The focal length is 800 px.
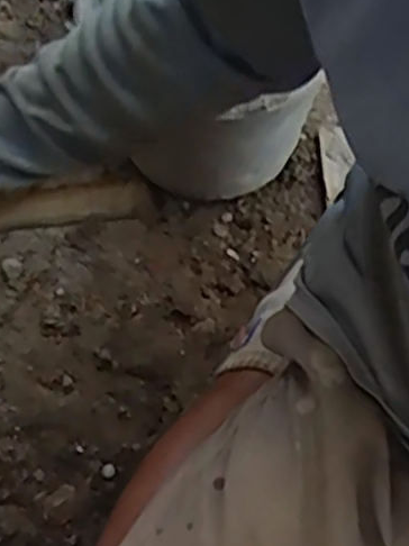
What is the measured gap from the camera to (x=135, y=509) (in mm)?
494

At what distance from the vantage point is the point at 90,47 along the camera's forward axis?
1.624ft

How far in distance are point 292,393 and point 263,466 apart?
0.052 metres

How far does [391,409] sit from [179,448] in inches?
5.71

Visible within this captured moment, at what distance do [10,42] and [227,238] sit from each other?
1.311ft

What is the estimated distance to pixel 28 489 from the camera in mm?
740

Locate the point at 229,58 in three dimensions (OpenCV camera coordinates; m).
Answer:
(0.014, -0.124, 0.475)

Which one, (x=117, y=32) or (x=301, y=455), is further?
(x=117, y=32)

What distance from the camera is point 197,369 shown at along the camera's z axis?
76.9cm

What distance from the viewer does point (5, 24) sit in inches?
40.32

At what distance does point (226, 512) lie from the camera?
0.441 metres

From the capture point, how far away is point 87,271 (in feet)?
2.642

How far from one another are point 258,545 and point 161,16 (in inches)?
11.97

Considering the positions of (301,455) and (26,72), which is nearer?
(301,455)

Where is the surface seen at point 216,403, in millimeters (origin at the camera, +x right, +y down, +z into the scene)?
(8, 92, 558)

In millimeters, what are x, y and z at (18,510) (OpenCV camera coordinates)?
(-174, 224, 727)

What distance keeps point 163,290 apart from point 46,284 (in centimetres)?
12.7

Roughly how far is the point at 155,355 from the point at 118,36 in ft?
1.234

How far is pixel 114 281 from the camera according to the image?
810 mm

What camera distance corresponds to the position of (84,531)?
2.387 ft

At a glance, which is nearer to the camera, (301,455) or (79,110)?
(301,455)
